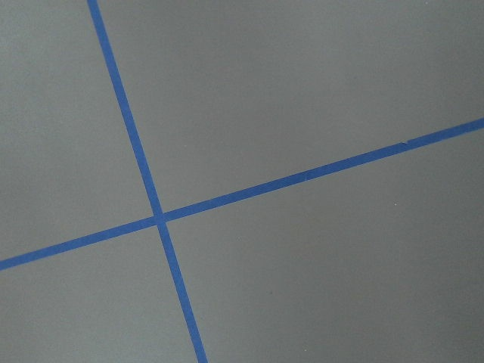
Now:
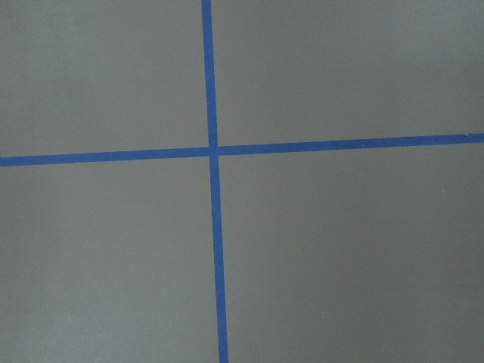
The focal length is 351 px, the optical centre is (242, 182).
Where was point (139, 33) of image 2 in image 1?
[56, 120]
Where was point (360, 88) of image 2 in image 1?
[288, 121]
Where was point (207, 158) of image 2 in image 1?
[155, 227]
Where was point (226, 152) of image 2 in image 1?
[172, 217]
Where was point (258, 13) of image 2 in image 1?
[168, 71]
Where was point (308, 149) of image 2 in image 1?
[252, 194]
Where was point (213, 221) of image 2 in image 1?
[177, 287]
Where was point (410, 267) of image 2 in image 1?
[380, 285]
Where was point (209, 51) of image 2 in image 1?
[130, 121]
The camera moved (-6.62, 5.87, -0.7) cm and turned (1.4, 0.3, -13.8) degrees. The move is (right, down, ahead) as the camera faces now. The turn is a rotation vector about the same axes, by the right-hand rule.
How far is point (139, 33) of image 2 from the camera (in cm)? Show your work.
Same point in image 1: (56, 120)
Lens distortion: small
Without the rotation = (56, 120) rotated by (-1.4, -0.3, 13.8) degrees = (74, 86)
Disparity in x = 74 − 139 = -65 px
Pixels from centre = 74 − 242 = -168 px
Depth = (focal length × move right − pixels from centre × move ahead) ÷ disparity = (351 × (-6.62) − (-168) × (-0.7)) ÷ (-65) = (-2323.62 − 117.6) ÷ (-65) = -2441.22 ÷ (-65) = 37.6 cm
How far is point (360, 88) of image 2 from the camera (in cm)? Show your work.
Same point in image 1: (288, 121)
Lens distortion: small
Without the rotation = (288, 121) rotated by (-1.4, -0.3, 13.8) degrees = (298, 142)
Disparity in x = 298 − 360 = -62 px
Pixels from centre = 298 − 242 = 56 px
Depth = (focal length × move right − pixels from centre × move ahead) ÷ disparity = (351 × (-6.62) − 56 × (-0.7)) ÷ (-62) = (-2323.62 − (-39.2)) ÷ (-62) = -2284.42 ÷ (-62) = 36.8 cm
